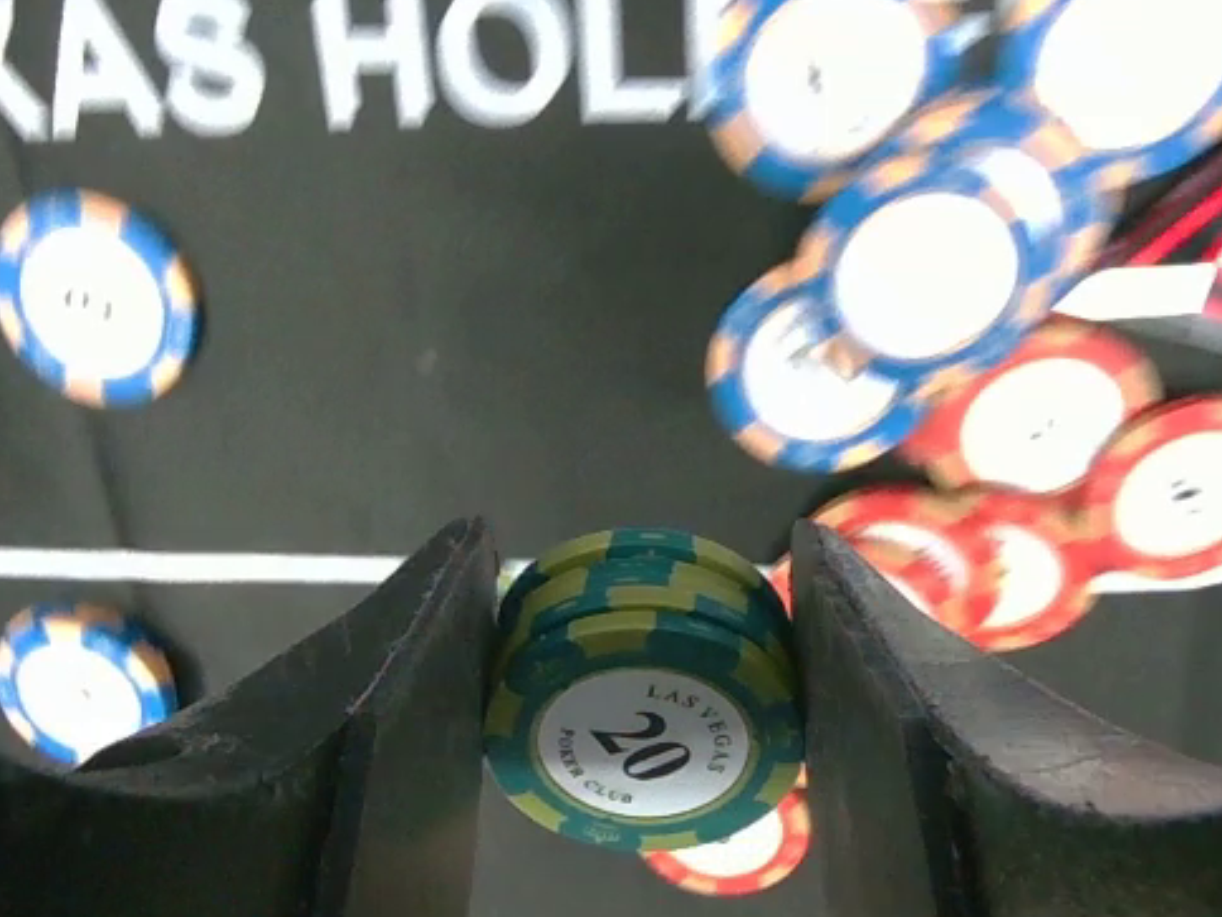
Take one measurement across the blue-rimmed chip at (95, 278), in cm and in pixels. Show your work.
True span ≈ 4.2 cm
Endpoints: (95, 195), (95, 405)
Span in the image = 405 − 195 = 210 px
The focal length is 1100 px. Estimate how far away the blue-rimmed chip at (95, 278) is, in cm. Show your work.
Depth = focal length × true span / span in the image = 1100 × 4.2 / 210 = 22.0 cm
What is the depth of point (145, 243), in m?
0.202
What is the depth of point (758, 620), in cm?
11.3
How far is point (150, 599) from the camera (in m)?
0.240
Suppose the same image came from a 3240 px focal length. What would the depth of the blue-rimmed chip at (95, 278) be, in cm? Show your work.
Depth = focal length × true span / span in the image = 3240 × 4.2 / 210 = 64.8 cm
